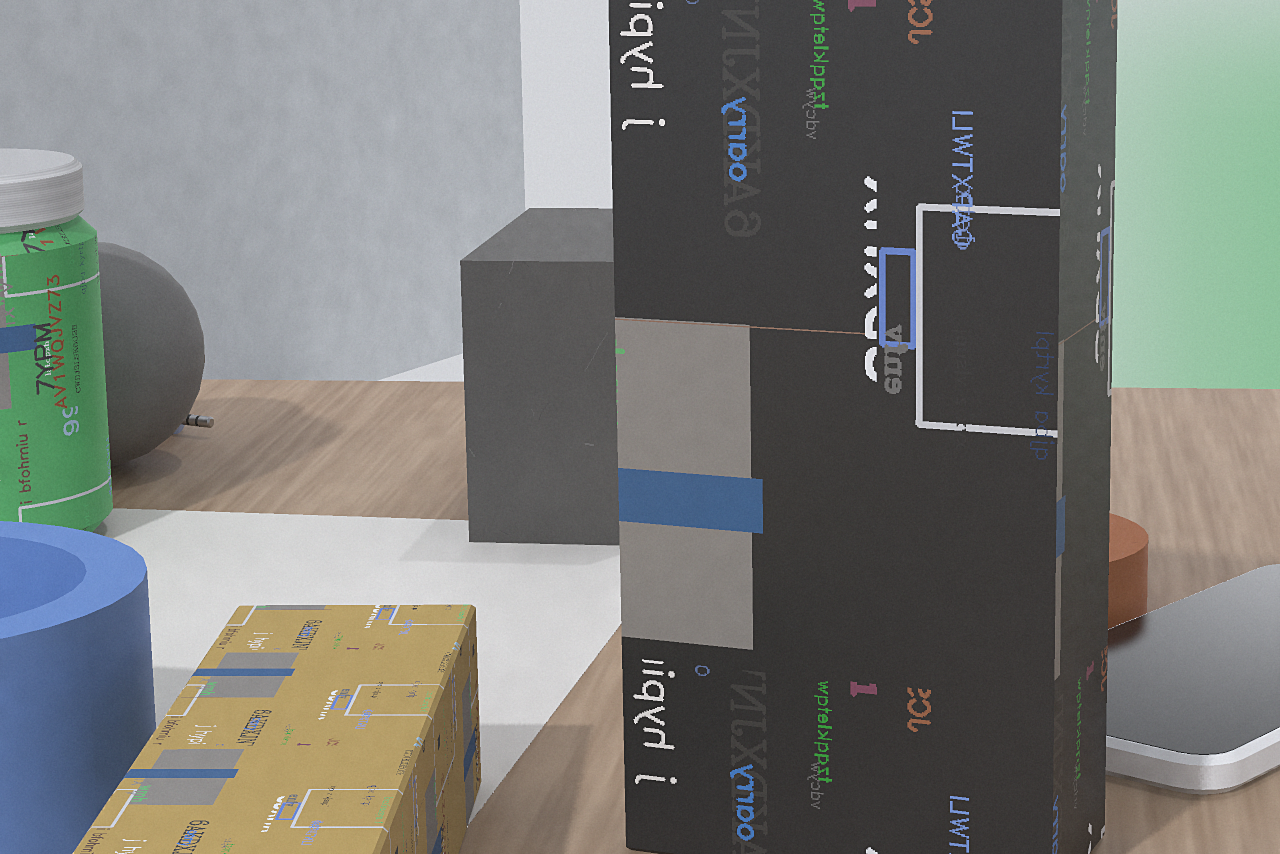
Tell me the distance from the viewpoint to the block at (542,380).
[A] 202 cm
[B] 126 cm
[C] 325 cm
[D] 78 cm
D
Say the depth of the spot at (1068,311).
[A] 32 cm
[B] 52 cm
B
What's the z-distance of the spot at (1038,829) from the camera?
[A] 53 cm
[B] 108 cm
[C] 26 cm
A
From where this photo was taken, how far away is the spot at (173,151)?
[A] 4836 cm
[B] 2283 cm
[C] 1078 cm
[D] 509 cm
D
